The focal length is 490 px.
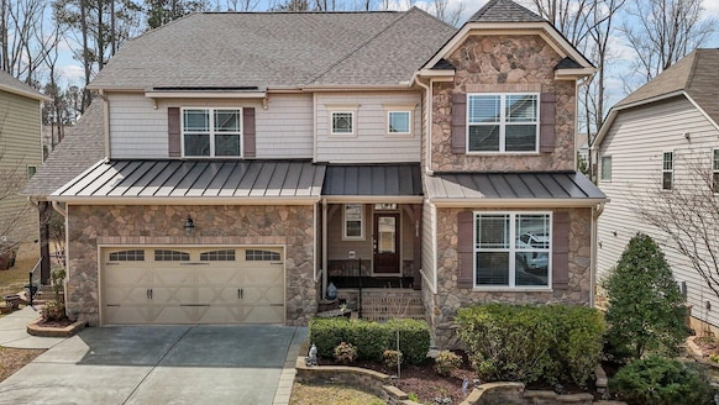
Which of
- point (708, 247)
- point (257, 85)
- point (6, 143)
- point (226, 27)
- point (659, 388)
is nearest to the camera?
point (659, 388)

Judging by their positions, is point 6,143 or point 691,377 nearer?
point 691,377

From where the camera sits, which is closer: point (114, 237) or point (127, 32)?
point (114, 237)

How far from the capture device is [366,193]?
12381 millimetres

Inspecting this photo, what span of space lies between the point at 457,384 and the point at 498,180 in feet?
15.6

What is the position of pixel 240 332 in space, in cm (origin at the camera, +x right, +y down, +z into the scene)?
(-282, 307, 1146)

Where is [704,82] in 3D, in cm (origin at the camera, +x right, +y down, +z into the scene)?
(946, -330, 1356)

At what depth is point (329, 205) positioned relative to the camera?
13737 millimetres

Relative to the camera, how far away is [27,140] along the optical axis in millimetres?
21169

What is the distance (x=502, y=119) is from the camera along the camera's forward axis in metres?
11.5

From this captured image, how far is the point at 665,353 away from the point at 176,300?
35.0 feet

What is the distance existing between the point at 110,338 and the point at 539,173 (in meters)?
10.5

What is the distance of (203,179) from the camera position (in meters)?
12.3

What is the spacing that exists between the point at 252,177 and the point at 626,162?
12.7 meters

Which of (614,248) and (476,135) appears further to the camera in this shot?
(614,248)

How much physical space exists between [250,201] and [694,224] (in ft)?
36.3

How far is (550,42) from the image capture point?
11.2 meters

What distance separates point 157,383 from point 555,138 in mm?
9887

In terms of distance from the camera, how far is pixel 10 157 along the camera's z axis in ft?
64.9

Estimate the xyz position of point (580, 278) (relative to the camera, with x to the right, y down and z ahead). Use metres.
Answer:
(4.85, 1.67, 10.83)

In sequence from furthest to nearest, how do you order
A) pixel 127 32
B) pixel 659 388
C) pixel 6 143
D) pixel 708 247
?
pixel 127 32 → pixel 6 143 → pixel 708 247 → pixel 659 388

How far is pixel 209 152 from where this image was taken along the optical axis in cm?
1344

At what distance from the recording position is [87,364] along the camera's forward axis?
9413mm
